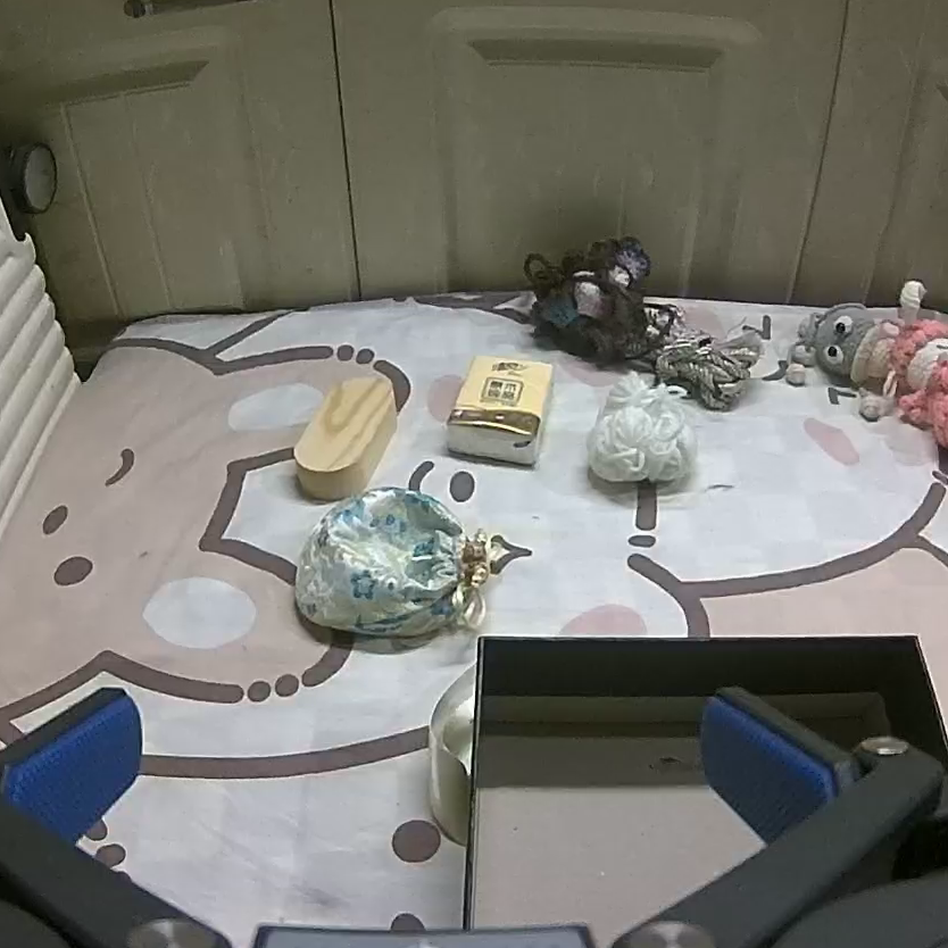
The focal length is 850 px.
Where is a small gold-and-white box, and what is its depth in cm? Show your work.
Pixel: (502, 408)
Endpoints: (454, 402), (545, 416)
Size in the image = sqrt((545 - 454)**2 + (416 - 402)**2) = 92 px
True size ~ 6.0 cm
Distance from the camera = focal length * true size / size in the image = 850 * 6.0 / 92 = 55.4 cm
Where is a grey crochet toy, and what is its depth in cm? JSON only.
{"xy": [838, 342], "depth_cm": 54.1}
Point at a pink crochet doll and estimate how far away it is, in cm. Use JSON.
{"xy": [947, 389], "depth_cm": 47.4}
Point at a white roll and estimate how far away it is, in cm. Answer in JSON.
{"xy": [450, 748], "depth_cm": 37.2}
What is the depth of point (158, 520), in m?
0.506
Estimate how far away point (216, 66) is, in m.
0.529
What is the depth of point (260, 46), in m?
0.523
